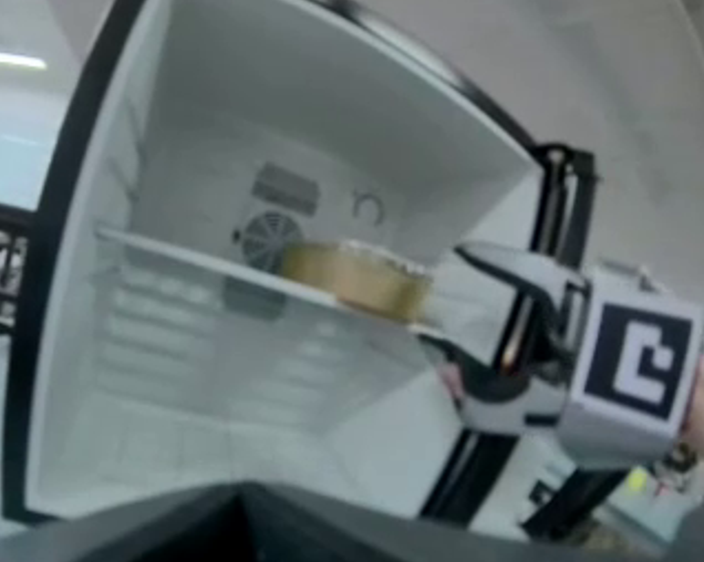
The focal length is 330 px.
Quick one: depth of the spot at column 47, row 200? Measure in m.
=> about 0.13m
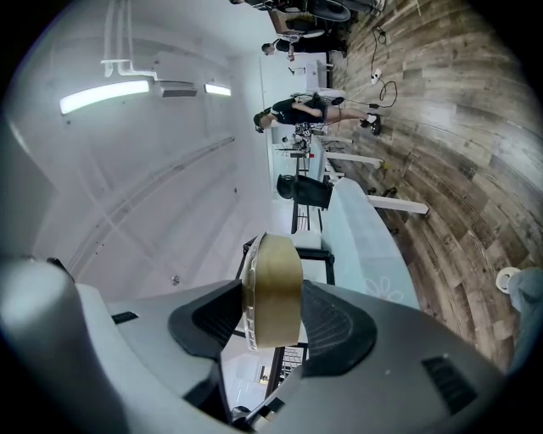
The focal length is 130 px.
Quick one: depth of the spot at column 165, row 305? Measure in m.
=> about 0.05m
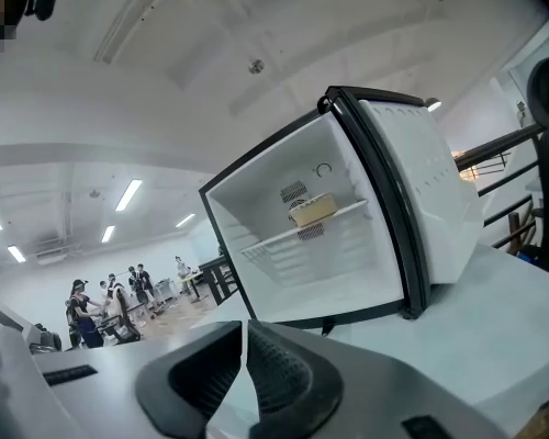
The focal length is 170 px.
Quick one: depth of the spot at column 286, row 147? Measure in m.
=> about 0.38m
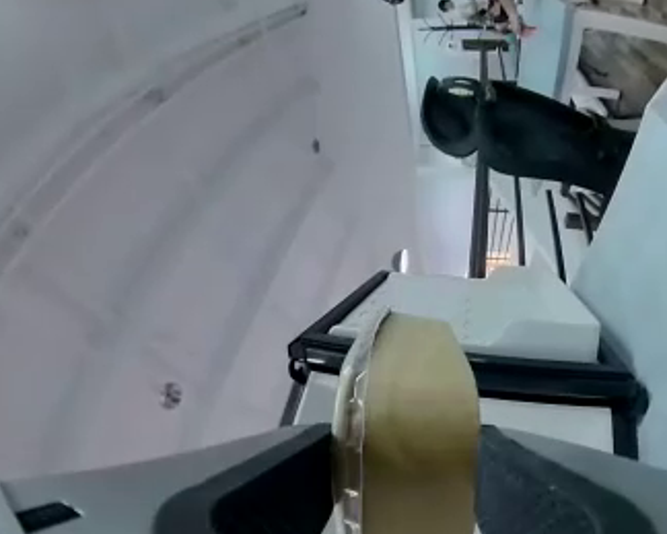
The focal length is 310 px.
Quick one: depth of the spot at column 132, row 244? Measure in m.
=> about 2.32m
